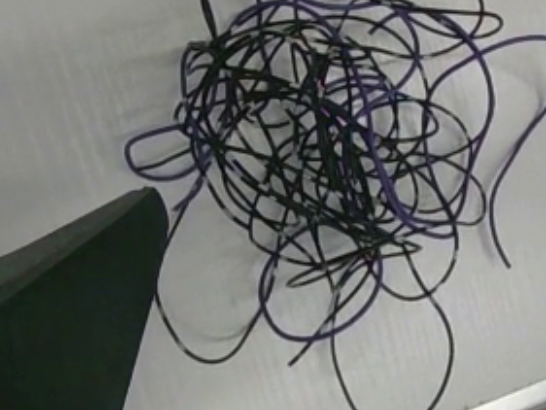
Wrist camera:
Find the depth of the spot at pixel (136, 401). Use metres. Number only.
0.286
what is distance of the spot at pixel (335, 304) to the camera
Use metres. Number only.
0.291
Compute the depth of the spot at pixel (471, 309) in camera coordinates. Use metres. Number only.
0.301
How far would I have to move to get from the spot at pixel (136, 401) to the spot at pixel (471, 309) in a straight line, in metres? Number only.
0.129
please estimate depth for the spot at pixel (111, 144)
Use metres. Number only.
0.274
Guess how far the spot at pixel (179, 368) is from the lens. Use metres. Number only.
0.287
